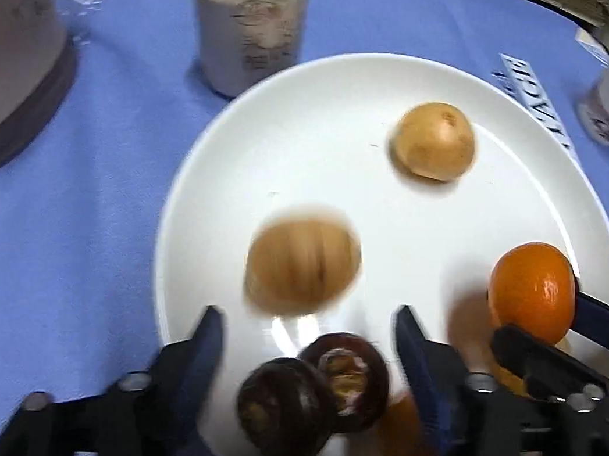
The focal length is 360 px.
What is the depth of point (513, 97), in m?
0.258
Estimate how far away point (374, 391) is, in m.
0.126
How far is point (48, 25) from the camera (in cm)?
16.4
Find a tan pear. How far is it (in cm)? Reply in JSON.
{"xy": [303, 266], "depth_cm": 13.1}
